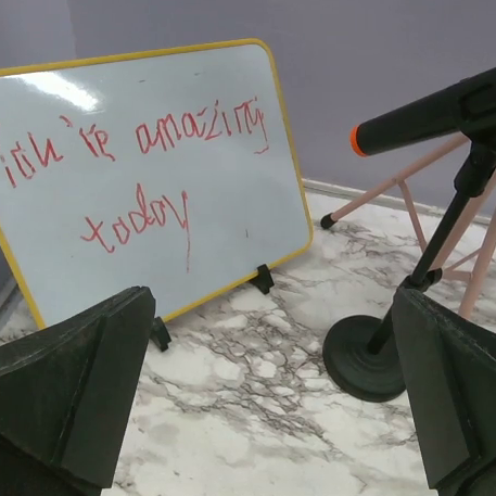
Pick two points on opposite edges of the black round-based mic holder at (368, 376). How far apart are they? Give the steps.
Actual size ≈ 10.4 cm
Edge pixels: (351, 317), (372, 402)
Size in the image = sqrt((372 - 351)^2 + (402 - 317)^2) = 88 px
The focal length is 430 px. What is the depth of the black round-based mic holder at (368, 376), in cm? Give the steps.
Distance = focal length * actual size / size in the image = 430 * 10.4 / 88 = 50.8 cm
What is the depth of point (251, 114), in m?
0.520
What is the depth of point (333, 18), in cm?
58.5
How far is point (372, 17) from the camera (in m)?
0.580
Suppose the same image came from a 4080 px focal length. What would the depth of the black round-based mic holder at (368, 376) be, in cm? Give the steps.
Distance = focal length * actual size / size in the image = 4080 * 10.4 / 88 = 482.2 cm
